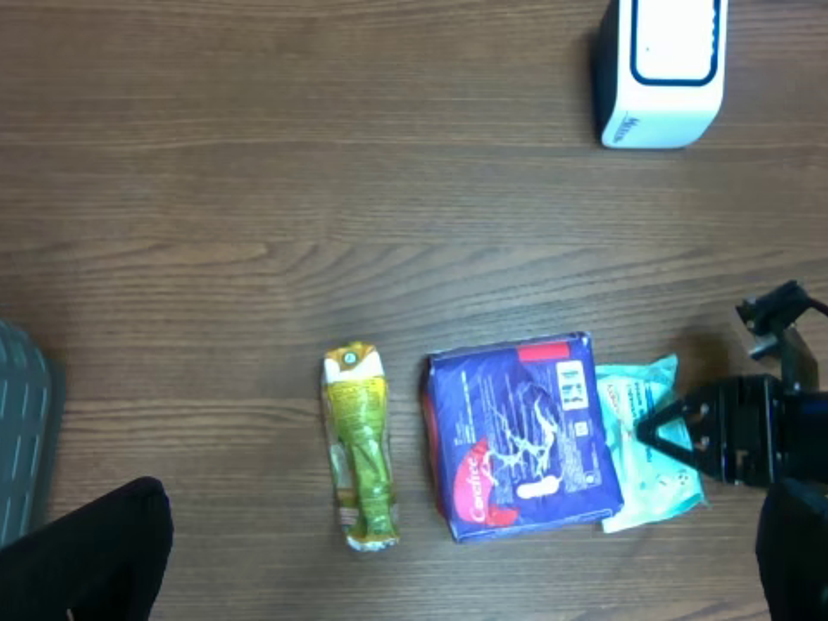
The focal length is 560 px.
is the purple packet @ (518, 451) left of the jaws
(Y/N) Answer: N
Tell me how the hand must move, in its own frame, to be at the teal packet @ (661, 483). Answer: The gripper should go 6.0 inches right, 8.8 inches down and 9.7 inches forward.
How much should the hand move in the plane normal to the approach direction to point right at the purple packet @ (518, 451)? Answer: It's 1.7 inches right and 7.0 inches down.
